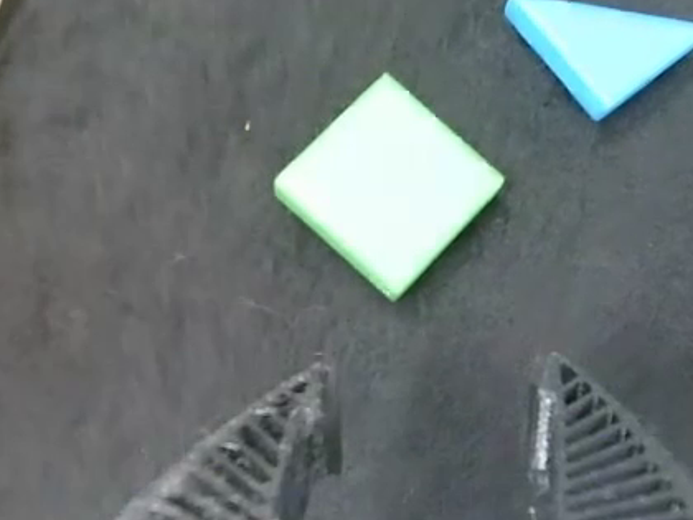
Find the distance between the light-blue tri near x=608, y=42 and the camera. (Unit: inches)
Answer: Around 6.7 inches
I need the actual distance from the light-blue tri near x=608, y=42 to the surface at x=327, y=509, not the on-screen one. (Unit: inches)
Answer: Around 4.7 inches
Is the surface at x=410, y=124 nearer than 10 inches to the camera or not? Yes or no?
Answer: Yes
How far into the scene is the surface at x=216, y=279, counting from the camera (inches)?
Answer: Around 6.3 inches
